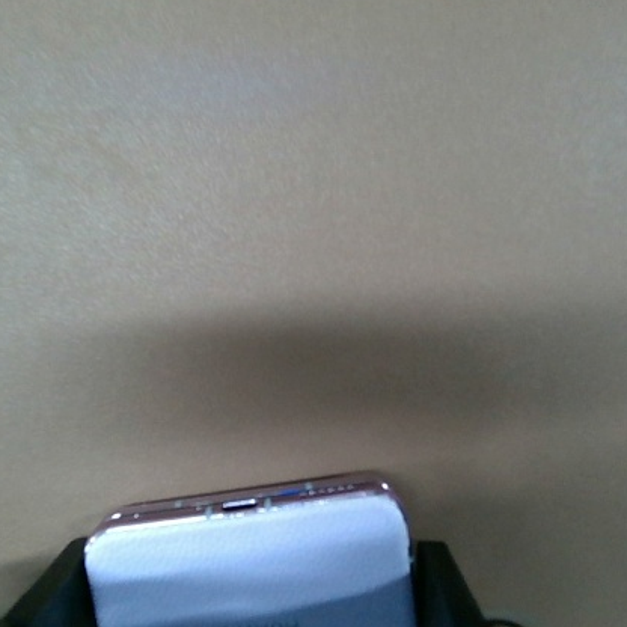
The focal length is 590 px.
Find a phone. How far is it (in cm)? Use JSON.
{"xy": [263, 594], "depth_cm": 13.3}
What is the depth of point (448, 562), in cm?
13.5
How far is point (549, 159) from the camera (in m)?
0.144
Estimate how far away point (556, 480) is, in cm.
15.2
